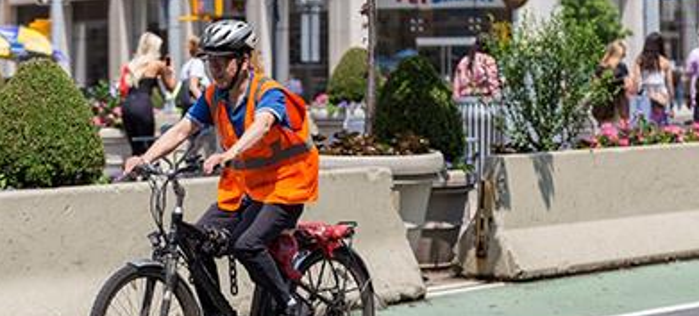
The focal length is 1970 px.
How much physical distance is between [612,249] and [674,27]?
45444 millimetres

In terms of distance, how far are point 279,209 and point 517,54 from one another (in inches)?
231

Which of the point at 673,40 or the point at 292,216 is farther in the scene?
the point at 673,40

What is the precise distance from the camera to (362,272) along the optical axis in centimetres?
1009

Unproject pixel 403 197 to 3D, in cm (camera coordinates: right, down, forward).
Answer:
(38, 28, 1408)

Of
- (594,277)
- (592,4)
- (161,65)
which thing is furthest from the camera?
(592,4)

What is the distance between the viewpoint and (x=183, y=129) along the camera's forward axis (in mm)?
9449

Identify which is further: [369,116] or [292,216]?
[369,116]

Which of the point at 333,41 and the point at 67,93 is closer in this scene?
the point at 67,93

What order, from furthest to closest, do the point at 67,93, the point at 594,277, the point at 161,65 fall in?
the point at 161,65 → the point at 594,277 → the point at 67,93

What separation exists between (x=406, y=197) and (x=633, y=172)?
2067 mm

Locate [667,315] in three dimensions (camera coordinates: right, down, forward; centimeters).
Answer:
(200, 99, 1242)

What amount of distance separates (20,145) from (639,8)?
1841 inches

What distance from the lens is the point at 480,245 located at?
1422 cm

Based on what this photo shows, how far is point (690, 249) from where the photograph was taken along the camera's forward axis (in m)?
15.4

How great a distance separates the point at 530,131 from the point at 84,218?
4.96m

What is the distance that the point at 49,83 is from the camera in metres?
12.0

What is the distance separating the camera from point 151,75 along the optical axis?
65.2 ft

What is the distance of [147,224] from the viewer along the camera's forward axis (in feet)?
37.7

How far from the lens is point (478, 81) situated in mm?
18866

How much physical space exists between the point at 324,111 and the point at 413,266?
1636 centimetres

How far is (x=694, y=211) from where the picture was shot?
51.3ft

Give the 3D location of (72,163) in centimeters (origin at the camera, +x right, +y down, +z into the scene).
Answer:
(-167, 3, 1178)
